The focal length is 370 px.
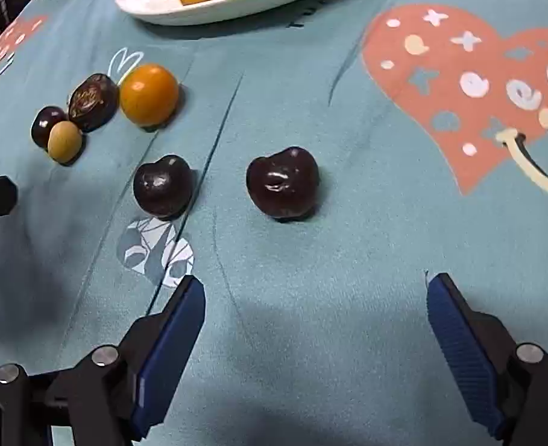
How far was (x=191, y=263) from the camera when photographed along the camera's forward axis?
171 mm

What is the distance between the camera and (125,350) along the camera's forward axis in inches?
3.31

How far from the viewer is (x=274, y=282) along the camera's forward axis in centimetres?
15.6

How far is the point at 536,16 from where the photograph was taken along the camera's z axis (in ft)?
0.569

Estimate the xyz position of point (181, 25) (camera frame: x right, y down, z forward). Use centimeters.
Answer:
(-7.3, -14.3, 24.1)

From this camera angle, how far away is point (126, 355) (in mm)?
82

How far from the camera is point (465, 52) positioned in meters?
0.178

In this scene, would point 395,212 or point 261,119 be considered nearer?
point 395,212

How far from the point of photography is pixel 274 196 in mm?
155

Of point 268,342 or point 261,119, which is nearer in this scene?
point 268,342

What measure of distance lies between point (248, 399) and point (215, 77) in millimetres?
183

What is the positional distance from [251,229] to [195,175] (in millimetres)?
47

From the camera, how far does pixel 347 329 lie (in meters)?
0.140

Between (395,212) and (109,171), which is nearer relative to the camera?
(395,212)

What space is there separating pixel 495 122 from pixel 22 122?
365 mm

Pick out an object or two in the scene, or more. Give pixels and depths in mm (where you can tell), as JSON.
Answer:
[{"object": "dark round passion fruit", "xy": [93, 101], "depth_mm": 225}, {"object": "orange fruit", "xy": [149, 93], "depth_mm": 196}, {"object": "white oval plate", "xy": [143, 2]}, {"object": "small tan fruit", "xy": [64, 142], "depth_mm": 216}, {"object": "teal cloth", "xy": [444, 243], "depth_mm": 143}]

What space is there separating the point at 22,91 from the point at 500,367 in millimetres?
423

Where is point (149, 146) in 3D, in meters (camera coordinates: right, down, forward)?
(-0.075, -0.043, 0.210)
